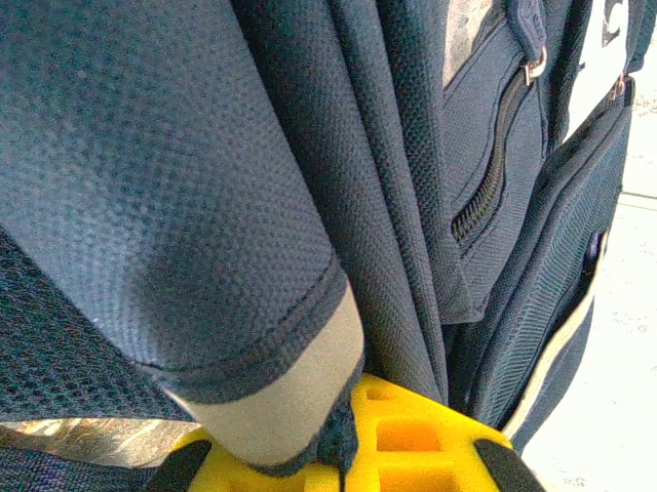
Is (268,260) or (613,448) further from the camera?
(613,448)

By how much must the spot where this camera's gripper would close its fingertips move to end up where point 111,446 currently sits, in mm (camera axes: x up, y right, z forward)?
(-38, -83, 53)

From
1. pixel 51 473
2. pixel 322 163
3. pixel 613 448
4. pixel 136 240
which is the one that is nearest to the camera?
pixel 136 240

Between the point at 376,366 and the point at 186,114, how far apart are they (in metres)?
0.068

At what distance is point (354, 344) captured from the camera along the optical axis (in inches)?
2.53

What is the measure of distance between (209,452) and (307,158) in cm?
4.9

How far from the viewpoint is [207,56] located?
45 mm

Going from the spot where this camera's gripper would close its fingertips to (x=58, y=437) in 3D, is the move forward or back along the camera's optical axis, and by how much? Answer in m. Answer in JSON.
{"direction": "forward", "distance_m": 0.038}

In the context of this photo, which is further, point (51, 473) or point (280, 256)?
point (51, 473)

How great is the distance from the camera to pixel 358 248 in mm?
76

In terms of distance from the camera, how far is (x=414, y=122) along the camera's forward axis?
0.282ft

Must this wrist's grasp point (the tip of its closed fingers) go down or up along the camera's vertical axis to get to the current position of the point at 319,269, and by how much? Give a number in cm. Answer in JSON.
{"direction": "up", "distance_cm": 3.2}

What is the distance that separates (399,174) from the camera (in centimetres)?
8.0

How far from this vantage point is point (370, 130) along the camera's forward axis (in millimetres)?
74

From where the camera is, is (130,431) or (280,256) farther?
(130,431)

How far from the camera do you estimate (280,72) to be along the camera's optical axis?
0.201 ft

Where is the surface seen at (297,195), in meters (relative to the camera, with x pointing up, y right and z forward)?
(0.007, -0.005, 0.056)

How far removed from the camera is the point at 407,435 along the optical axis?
7.0 centimetres

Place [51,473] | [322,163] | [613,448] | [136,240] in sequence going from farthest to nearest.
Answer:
[613,448] > [51,473] > [322,163] > [136,240]

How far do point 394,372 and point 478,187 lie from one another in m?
0.086

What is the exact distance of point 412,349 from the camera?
0.091m

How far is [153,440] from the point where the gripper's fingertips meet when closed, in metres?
0.105

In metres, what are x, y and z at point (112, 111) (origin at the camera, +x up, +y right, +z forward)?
(0.014, -0.022, 0.040)

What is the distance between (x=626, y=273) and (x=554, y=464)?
11.79 inches

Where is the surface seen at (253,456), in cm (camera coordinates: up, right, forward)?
(-3.0, -1.1, 5.7)

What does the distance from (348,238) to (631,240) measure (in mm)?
707

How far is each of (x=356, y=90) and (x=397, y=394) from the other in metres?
0.057
